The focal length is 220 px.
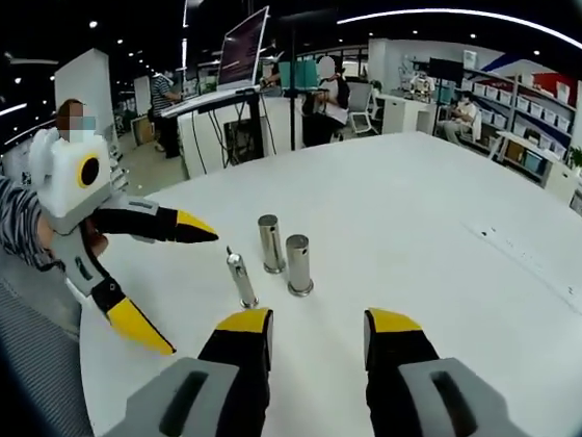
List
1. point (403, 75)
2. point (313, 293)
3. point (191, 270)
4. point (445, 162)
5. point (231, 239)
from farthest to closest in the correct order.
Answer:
point (403, 75) > point (445, 162) > point (231, 239) > point (191, 270) > point (313, 293)

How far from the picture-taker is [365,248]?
0.865 ft

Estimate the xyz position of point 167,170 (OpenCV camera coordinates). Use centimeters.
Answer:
(-172.1, -65.8, 267.0)

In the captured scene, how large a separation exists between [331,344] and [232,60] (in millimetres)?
783

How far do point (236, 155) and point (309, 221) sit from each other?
2.397m

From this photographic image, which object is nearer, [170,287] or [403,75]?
[170,287]

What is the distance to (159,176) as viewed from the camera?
2517 millimetres

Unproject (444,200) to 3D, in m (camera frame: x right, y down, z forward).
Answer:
(0.292, -0.034, 0.347)

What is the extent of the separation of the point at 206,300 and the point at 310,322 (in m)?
0.110

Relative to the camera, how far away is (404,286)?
0.208 m

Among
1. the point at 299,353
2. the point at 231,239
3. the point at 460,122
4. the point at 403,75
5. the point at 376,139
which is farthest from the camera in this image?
the point at 403,75

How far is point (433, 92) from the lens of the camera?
9.688ft

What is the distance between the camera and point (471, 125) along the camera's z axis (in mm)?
2671

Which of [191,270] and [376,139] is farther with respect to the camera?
[376,139]

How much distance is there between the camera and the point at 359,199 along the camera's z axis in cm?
36.0

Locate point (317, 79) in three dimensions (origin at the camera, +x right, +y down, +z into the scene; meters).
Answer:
(0.199, -1.129, 1.530)

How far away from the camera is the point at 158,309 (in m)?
0.196

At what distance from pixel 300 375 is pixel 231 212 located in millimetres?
261

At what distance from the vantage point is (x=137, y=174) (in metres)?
2.681

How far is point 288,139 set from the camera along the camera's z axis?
209.1cm

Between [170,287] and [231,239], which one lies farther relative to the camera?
[231,239]

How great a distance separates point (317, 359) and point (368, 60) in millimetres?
6604

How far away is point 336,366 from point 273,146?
208.6 centimetres
